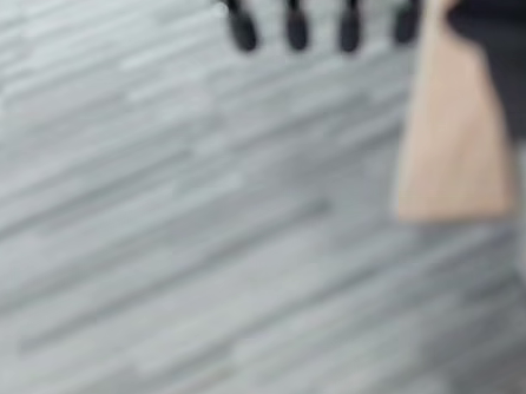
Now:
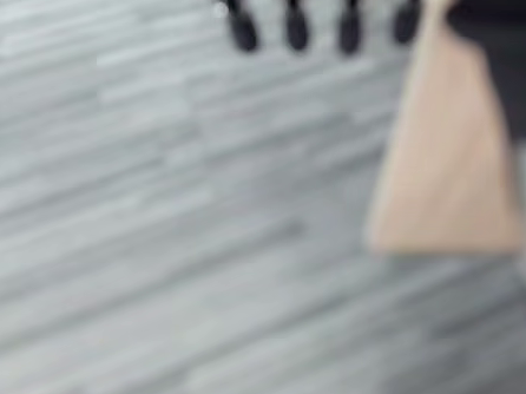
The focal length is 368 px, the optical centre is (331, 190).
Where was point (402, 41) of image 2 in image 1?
on the gripper
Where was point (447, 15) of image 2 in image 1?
on the gripper
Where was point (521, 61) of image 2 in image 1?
on the gripper
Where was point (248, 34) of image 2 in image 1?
on the gripper
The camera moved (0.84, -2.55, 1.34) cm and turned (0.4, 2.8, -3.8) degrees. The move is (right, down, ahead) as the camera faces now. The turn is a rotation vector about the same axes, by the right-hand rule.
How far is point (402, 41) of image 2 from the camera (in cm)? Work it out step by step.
Match in image 1: it moves with the camera, so can't triangulate
Depth by eye ~ 11.7 cm
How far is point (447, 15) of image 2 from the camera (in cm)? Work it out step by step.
Match in image 1: it moves with the camera, so can't triangulate
Depth by eye ~ 8.2 cm
